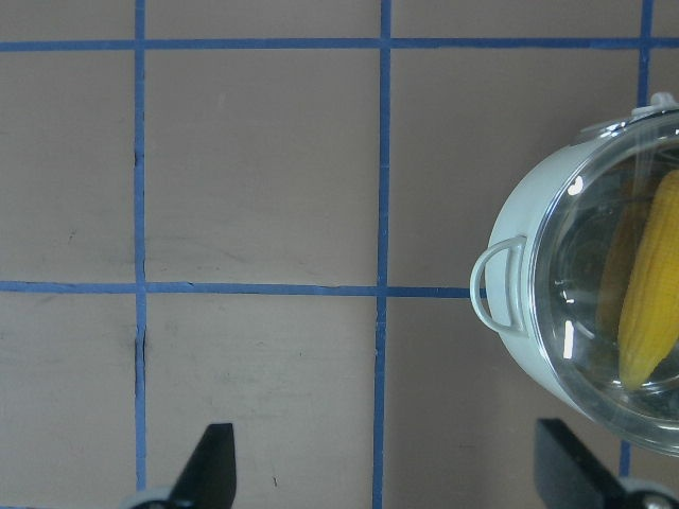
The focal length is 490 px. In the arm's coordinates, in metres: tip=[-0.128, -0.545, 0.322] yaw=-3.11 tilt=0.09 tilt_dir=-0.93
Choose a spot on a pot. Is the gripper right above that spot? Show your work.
Pot: at (553, 238)
Going straight down, the gripper lands at: (372, 304)
Offset right in the image ~ 0.126 m
Offset up in the image ~ 0.064 m
Image right, in the arm's axes = (cos(yaw), sin(yaw)) = (cos(-3.11), sin(-3.11)) = (-1.000, -0.032)
Image up, in the arm's axes = (-sin(yaw), cos(yaw)) = (0.032, -1.000)
Move = offset right * image right + offset up * image up = 0.126 * (-1.000, -0.032) + 0.064 * (0.032, -1.000) = (-0.124, -0.068) m
Goal = tip + move = (-0.128, -0.545) + (-0.124, -0.068) = (-0.252, -0.613) m
Length of the move = sqrt((-0.124)**2 + (-0.068)**2) = 0.141 m
Lined up (within 0.02 m)? 0.141 >= 0.02, so no
